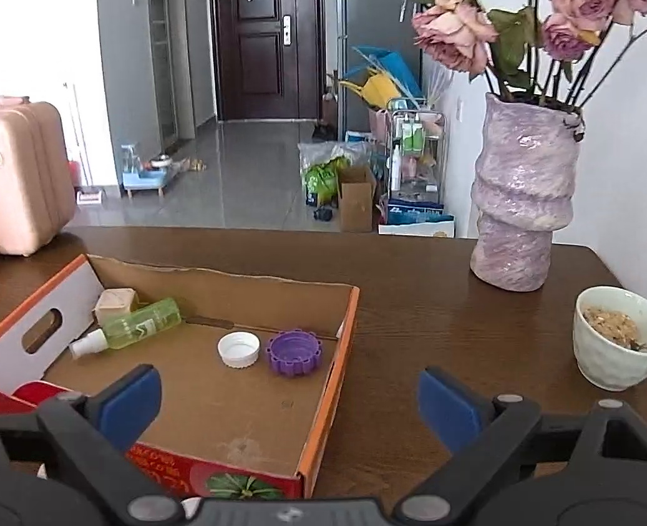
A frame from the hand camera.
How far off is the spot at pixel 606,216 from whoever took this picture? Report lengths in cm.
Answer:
It's about 66.2 centimetres away.
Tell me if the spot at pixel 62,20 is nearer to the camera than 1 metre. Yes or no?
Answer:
No
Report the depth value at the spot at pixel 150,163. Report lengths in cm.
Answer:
Roughly 308.7 centimetres from the viewpoint.
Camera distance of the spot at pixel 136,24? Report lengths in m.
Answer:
Roughly 2.876 metres from the viewpoint.
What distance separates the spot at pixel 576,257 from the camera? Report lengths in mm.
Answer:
Estimated at 660 millimetres.
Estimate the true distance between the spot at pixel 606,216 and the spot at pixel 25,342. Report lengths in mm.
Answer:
Best guess: 837 millimetres.
